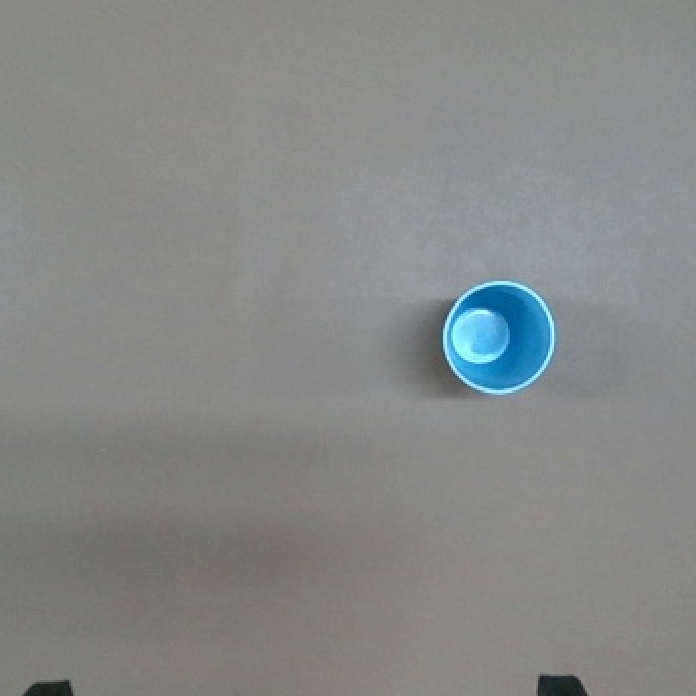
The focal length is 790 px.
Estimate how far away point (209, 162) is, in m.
0.65
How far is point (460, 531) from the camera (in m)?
0.67
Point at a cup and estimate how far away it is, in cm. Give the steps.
Position in the image: (500, 330)
Edge pixels: (499, 282), (499, 393)
Apparent span = 393 - 282 = 111 px
Real span ≈ 8.5 cm
Depth = focal length * real span / apparent span = 790 * 8.5 / 111 = 60.5 cm
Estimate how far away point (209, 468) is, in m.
0.67
